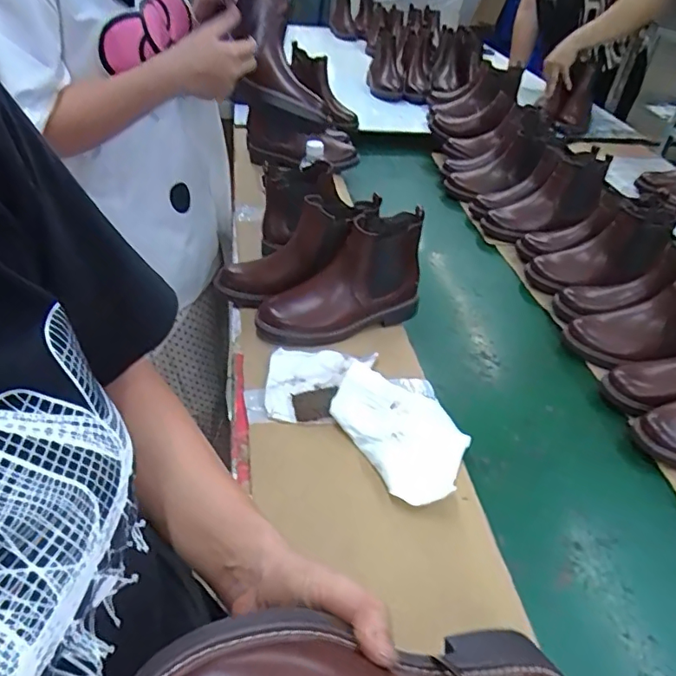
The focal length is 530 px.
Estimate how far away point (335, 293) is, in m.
0.737
